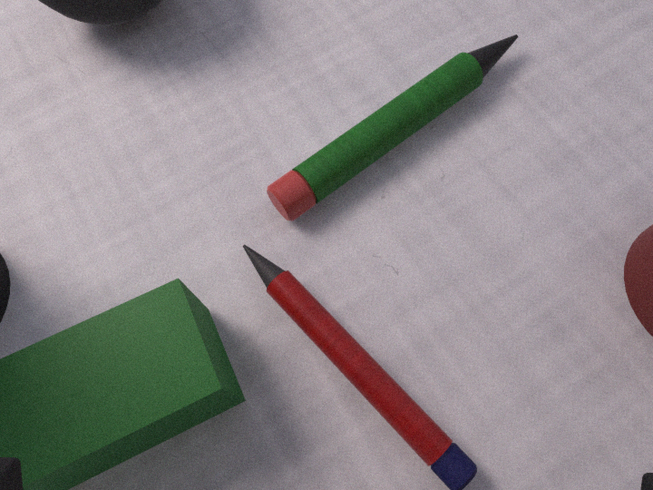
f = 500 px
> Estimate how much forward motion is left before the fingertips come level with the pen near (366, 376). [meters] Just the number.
0.06
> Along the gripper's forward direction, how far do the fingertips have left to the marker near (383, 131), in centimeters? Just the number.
10
